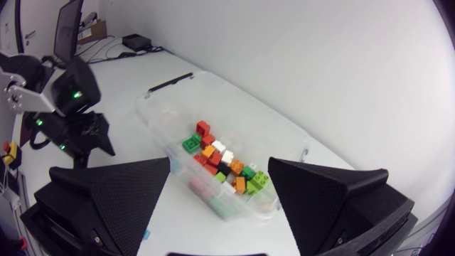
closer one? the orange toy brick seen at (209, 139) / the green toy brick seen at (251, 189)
The green toy brick.
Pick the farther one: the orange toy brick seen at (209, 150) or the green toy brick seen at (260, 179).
The orange toy brick.
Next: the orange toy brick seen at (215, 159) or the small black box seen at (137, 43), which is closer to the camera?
The orange toy brick.
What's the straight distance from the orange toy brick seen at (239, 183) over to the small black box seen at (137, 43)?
36.1 inches.
